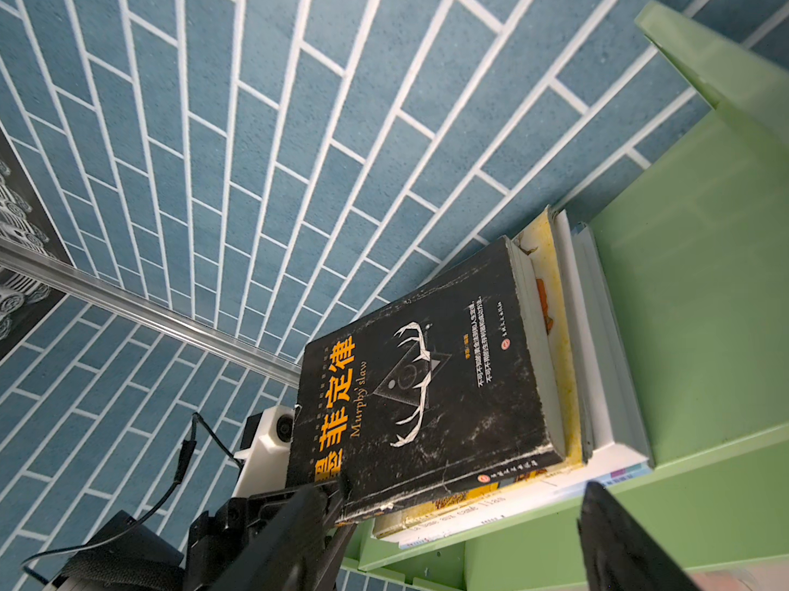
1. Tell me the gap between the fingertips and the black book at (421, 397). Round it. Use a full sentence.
The gap from the gripper tips to the black book at (421, 397) is around 15 cm.
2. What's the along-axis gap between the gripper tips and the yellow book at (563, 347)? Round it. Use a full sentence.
The along-axis distance from the fingertips to the yellow book at (563, 347) works out to 12 cm.
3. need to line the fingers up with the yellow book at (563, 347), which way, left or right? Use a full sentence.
The yellow book at (563, 347) is positioned to the gripper's right.
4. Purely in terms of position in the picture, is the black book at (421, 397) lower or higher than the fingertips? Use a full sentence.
In the picture, the black book at (421, 397) appears higher than the fingertips.
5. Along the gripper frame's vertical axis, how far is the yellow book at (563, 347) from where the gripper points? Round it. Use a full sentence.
The TCP, moving up or down in the gripper's frame to center on the yellow book at (563, 347), needs to go 4 cm down.
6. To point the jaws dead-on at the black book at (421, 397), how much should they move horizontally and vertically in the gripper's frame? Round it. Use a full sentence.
To line the gripper up with the black book at (421, 397) in its own frame, it should move 1 cm left and 8 cm down.
